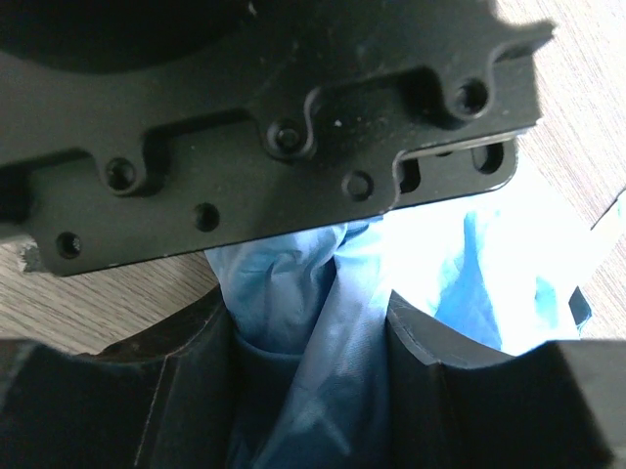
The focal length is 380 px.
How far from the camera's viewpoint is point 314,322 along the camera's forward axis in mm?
108

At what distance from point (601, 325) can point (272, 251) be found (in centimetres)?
33.9

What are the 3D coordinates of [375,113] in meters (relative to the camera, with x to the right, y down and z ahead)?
(0.007, -0.014, 0.046)

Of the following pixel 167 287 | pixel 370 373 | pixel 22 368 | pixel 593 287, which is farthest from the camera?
pixel 593 287

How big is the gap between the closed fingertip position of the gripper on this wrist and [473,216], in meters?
0.104

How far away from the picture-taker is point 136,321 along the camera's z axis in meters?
0.132

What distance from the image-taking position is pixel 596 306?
313mm

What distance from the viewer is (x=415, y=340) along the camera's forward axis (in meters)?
0.082

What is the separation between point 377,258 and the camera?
10.9 cm

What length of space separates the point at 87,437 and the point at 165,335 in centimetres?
3.8

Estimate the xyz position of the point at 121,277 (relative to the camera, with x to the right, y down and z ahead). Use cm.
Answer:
(-6.6, 1.5, 13.0)

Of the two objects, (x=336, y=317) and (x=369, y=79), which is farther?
(x=336, y=317)

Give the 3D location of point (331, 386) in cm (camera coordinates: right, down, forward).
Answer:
(0.4, 3.9, 9.9)

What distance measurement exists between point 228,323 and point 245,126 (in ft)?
0.229

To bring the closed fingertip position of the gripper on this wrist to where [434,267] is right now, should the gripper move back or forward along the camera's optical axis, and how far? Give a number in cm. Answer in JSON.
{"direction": "forward", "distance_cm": 3.7}

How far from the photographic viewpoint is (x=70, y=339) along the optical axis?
0.122 meters

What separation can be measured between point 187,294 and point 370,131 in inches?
4.51

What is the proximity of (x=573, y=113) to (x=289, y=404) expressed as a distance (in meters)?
0.321

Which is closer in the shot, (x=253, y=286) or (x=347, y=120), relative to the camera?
(x=347, y=120)

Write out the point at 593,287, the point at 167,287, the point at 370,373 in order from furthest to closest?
the point at 593,287
the point at 167,287
the point at 370,373

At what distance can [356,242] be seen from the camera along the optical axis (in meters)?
0.108

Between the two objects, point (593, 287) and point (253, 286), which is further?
point (593, 287)

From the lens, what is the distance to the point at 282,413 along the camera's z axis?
100 mm

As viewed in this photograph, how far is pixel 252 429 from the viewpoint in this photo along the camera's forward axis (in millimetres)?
116

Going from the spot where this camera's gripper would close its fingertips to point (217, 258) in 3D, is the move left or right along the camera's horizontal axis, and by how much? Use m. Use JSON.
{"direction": "left", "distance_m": 0.025}

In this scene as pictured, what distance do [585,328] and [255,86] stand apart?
1.162 feet

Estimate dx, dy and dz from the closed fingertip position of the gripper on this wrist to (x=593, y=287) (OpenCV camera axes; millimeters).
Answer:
(231, 26, 161)
